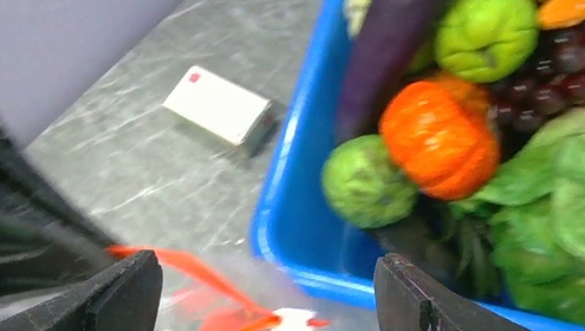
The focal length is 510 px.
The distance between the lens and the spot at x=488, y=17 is 34.6 cm.
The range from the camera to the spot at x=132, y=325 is 12.1 cm.
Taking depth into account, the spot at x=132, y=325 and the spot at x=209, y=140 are 45.8 cm apart.
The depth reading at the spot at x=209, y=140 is 57.1 cm.
